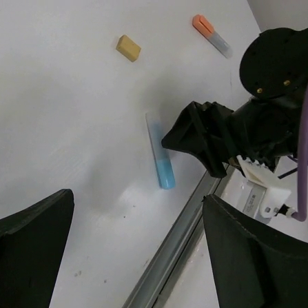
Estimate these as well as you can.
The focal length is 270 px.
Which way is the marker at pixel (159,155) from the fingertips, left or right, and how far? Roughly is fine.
right 2 cm
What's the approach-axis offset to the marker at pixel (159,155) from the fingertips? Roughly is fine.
20 cm
